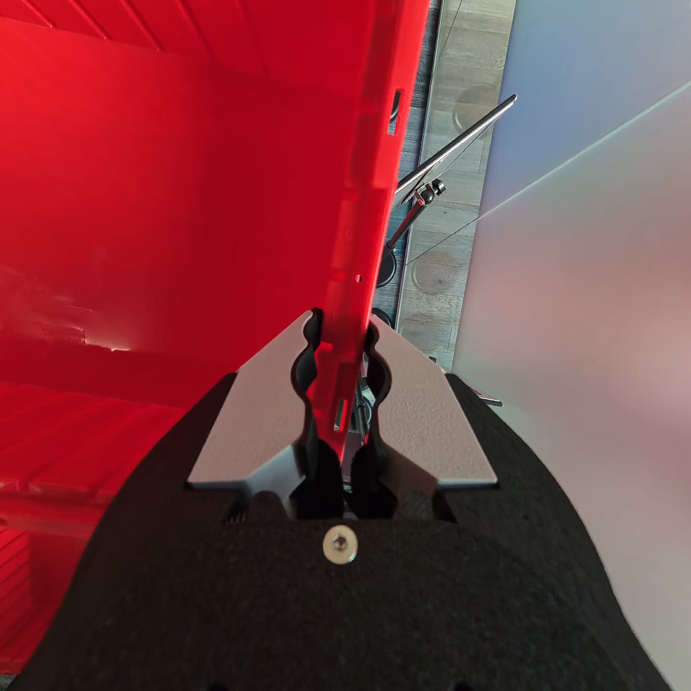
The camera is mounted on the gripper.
If you measured from the camera, would the spot at (448, 99) or the spot at (433, 395) be closer?
=> the spot at (433, 395)
Find the distance between the spot at (526, 367) and the camera. Measure in mm.
=> 492 millimetres
I want to know how far the spot at (526, 367) is from the spot at (118, 224). Measure in mm.
=> 562 millimetres
From this vantage point, how far off is the spot at (69, 414), in mm?
=> 199 millimetres
